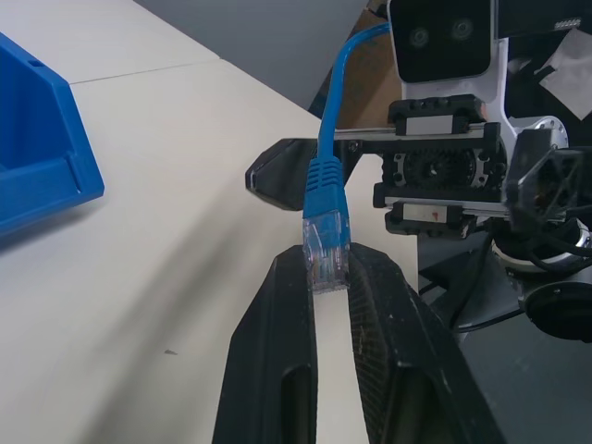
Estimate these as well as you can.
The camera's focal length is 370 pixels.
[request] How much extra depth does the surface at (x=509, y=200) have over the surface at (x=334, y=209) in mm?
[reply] 28
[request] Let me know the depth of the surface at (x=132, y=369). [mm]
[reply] 180
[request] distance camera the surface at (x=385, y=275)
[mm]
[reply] 77
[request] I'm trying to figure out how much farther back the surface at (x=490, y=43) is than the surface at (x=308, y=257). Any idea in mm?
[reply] 56
